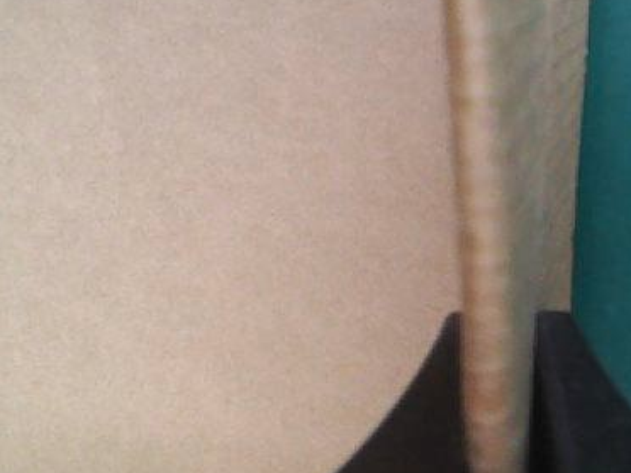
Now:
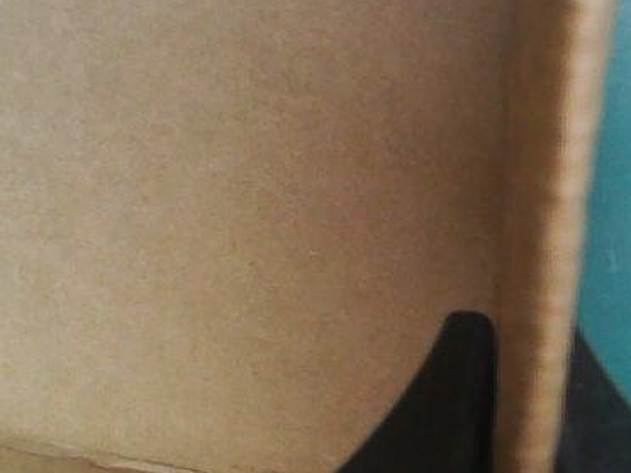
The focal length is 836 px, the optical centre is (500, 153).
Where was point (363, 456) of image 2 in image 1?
on the gripper
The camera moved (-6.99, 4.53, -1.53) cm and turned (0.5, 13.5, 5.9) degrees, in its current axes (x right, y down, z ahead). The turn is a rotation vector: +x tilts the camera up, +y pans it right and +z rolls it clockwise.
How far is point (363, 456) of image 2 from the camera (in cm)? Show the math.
Match in image 1: it moves with the camera, so can't triangulate
Depth: about 8.1 cm
